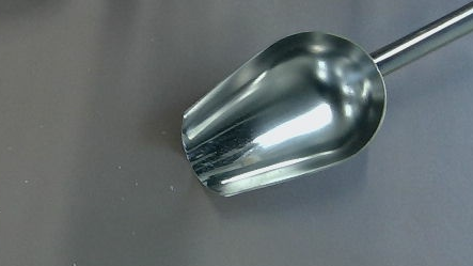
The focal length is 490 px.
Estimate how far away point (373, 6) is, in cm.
39.2
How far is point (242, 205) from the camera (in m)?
0.368
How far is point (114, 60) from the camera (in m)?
0.403
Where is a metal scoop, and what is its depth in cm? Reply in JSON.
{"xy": [301, 108], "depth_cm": 35.3}
